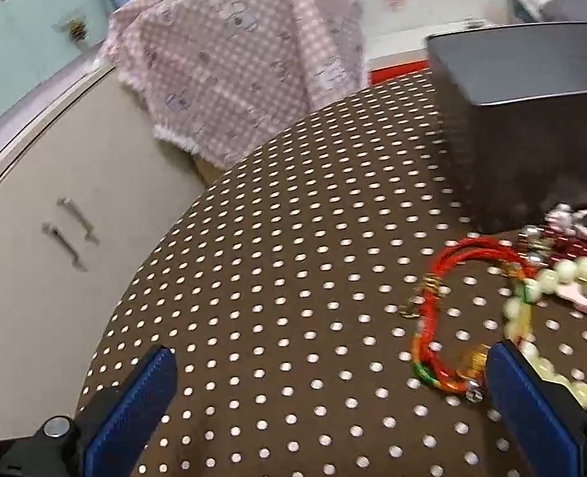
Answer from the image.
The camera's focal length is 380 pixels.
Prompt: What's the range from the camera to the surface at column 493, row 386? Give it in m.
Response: 0.097

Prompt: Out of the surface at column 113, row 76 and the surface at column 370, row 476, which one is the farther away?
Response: surface at column 113, row 76

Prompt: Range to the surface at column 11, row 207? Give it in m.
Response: 0.506

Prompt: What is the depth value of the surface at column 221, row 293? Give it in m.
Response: 0.194

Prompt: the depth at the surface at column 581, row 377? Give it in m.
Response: 0.102

